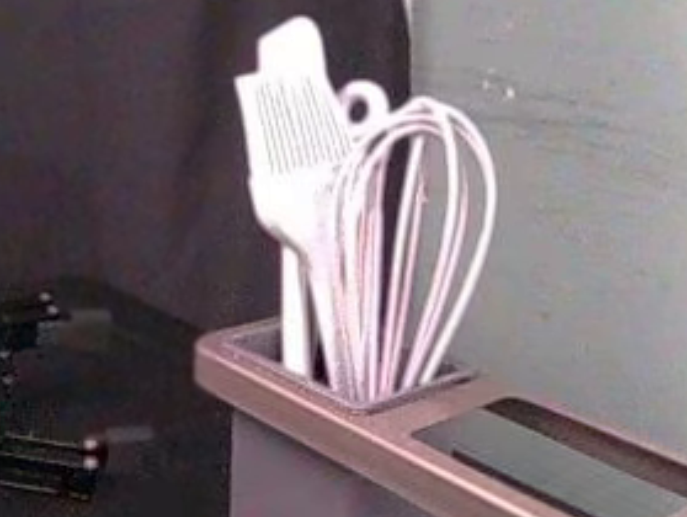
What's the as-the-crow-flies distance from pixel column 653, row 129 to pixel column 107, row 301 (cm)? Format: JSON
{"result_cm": 47.1}
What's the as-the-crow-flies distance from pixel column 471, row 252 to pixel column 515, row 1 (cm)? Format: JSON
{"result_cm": 23.9}
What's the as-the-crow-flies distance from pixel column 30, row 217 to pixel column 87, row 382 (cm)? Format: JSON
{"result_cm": 24.8}
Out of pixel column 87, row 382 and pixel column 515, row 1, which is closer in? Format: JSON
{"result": "pixel column 87, row 382"}
